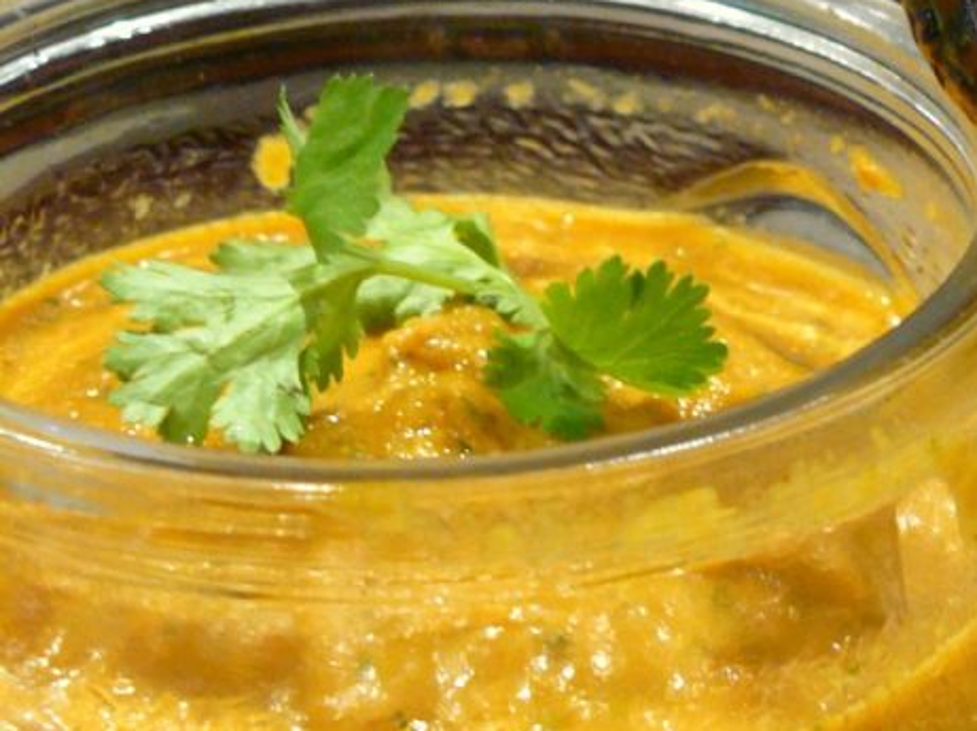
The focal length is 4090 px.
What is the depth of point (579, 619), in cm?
26.5
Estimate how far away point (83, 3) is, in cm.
29.9
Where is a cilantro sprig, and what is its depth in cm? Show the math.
Pixel: (371, 287)
Edge pixels: (107, 291), (706, 308)
Span in pixels = √((706 − 107)² + (308 − 291)²) = 599 px
Physical span ≈ 4.1 cm
Depth = focal length × physical span / span in pixels = 4090 × 4.1 / 599 = 28.0 cm
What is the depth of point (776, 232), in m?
0.310
